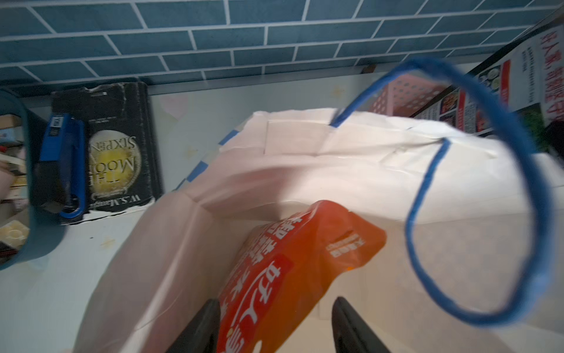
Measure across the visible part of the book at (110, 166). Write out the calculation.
Actual size ≈ 22.0 cm
Edges: (97, 86), (119, 214)
Size in pixels = √((119 - 97)² + (214 - 86)²) = 130 px
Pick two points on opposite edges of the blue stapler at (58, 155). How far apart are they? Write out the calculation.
Actual size ≈ 14.4 cm
Edges: (58, 113), (58, 214)
Size in pixels = 214 - 113 = 101 px
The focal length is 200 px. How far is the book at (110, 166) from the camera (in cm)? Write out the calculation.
Distance from the camera = focal length · actual size / size in pixels = 200 · 22.0 / 130 = 33.8 cm
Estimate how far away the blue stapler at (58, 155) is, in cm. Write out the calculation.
Distance from the camera = focal length · actual size / size in pixels = 200 · 14.4 / 101 = 28.5 cm
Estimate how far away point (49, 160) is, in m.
0.28
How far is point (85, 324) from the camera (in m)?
0.10
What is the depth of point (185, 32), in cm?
30.9
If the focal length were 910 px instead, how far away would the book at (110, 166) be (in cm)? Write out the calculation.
Distance from the camera = focal length · actual size / size in pixels = 910 · 22.0 / 130 = 154.0 cm
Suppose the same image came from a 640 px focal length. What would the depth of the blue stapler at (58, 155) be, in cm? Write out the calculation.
Distance from the camera = focal length · actual size / size in pixels = 640 · 14.4 / 101 = 91.2 cm
